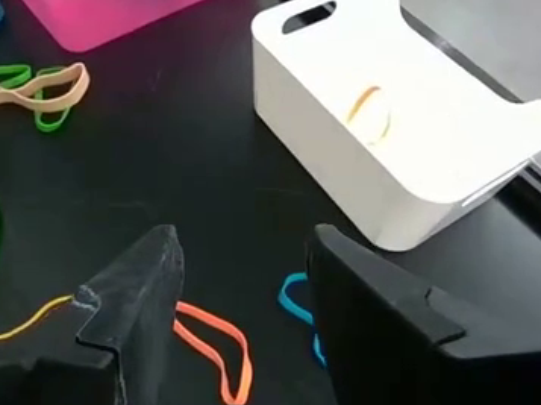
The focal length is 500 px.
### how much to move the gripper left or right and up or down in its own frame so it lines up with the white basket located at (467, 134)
Right by 190 millimetres and down by 53 millimetres.

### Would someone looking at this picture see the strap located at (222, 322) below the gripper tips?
Yes.

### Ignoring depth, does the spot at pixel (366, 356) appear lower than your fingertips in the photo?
Yes.

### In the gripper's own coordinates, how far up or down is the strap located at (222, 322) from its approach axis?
Down by 145 millimetres.

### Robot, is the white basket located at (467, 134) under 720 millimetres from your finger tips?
Yes.

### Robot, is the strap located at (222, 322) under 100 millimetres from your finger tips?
No.

